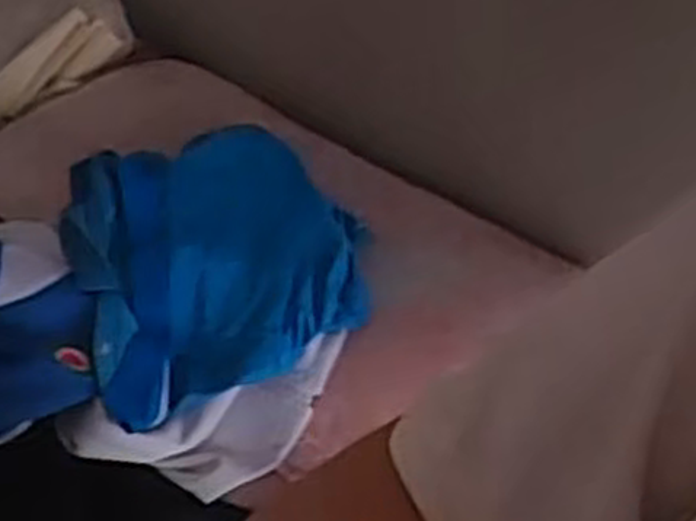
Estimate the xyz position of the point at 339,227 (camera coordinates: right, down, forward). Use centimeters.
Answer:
(-0.8, -3.3, 117.8)

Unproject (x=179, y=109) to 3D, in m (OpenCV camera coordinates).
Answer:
(-0.194, -0.174, 1.328)

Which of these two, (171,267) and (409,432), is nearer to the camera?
(409,432)

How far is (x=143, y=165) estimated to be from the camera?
3.931ft

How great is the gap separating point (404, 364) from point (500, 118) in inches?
14.61

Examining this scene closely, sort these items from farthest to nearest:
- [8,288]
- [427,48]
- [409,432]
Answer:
[427,48] > [8,288] > [409,432]

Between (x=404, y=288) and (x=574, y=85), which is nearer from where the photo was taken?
(x=404, y=288)

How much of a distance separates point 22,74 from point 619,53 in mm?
703

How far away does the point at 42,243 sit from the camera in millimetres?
1149

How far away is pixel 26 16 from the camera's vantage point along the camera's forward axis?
140.1cm

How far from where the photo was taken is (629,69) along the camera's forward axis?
1331 millimetres

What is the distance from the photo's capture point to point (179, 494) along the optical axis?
103.8cm

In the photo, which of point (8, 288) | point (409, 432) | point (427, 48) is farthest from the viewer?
point (427, 48)

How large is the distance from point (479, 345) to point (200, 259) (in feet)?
0.946

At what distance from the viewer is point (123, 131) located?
131.8cm

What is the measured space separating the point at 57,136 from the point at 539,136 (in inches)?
21.93

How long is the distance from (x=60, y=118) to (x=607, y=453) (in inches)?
43.95

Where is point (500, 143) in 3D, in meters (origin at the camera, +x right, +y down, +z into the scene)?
(0.178, -0.138, 1.369)

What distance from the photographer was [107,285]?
1099 millimetres

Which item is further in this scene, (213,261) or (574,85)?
(574,85)

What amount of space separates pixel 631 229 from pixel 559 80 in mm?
205

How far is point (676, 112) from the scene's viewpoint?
1360 mm

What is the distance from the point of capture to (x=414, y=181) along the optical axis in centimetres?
138.1
